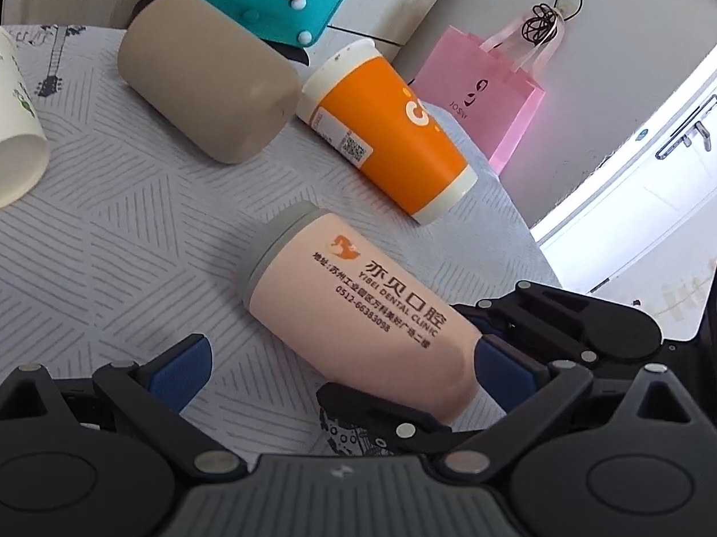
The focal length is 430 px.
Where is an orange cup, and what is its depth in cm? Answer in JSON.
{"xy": [357, 101], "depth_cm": 28.8}
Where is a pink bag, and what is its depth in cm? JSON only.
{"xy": [487, 91], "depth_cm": 87.7}
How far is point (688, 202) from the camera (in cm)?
113.9
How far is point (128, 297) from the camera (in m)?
0.181
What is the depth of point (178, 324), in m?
0.187
